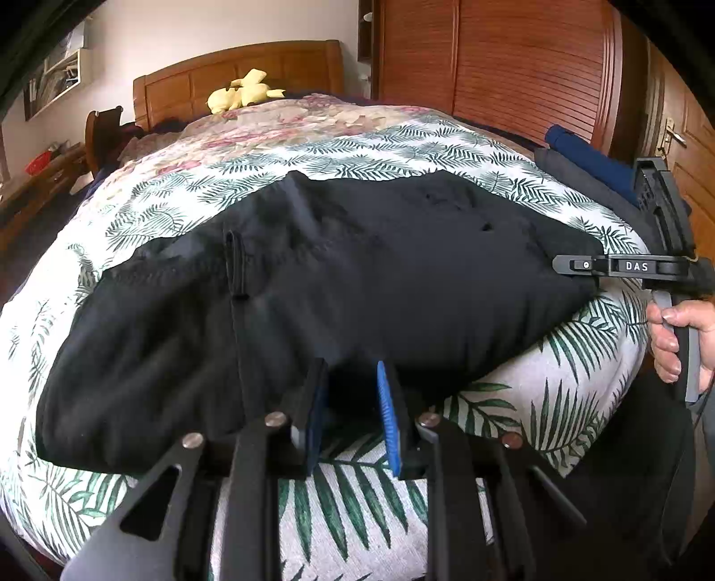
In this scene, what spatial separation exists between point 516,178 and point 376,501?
579 millimetres

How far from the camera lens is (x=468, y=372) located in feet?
0.493

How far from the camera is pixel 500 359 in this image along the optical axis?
0.160 meters

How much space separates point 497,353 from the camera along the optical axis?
155mm

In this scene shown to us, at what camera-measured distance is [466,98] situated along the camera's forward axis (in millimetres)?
865

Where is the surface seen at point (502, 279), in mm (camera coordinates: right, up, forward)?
(101, 12, 169)

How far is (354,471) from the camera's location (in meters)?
0.123

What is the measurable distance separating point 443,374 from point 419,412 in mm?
68

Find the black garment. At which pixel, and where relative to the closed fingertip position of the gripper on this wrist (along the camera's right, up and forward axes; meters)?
(358, 286), offset (0.002, 0.041, 0.032)

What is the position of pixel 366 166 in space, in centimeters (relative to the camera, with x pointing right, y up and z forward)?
(2.2, 25.3, 48.9)

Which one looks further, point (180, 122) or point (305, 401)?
point (180, 122)

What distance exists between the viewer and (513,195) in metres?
0.410

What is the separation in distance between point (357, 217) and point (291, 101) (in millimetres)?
1538

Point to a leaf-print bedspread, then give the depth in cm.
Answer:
(402, 148), 58.1 cm

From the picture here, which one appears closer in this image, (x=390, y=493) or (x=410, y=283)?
(x=390, y=493)

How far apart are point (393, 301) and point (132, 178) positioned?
3.248ft

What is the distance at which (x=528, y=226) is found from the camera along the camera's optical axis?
0.217 m

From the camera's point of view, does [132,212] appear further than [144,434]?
Yes

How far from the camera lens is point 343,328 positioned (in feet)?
0.477
